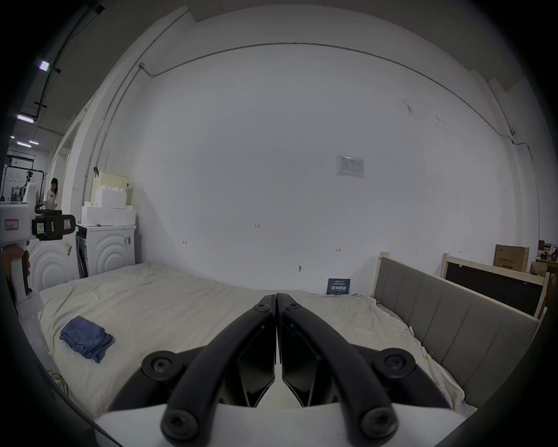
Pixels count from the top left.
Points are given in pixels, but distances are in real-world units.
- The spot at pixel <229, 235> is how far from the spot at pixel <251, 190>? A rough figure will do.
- roughly 15 inches
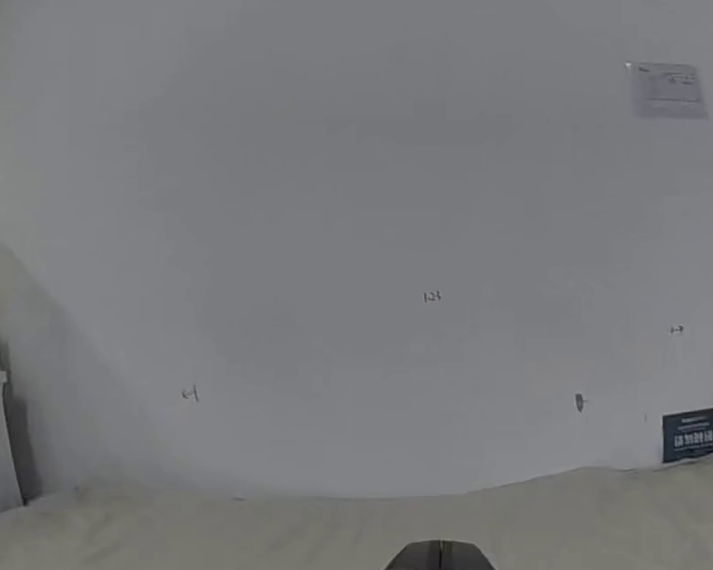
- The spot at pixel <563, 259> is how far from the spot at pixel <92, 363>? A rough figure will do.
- roughly 50 inches
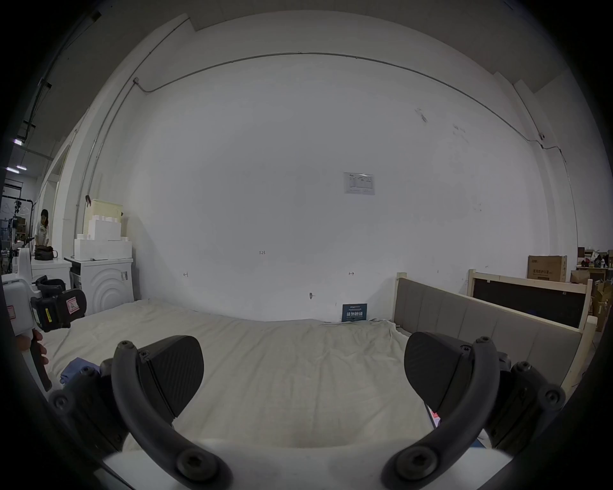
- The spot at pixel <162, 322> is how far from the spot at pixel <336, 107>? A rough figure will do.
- roughly 79 inches
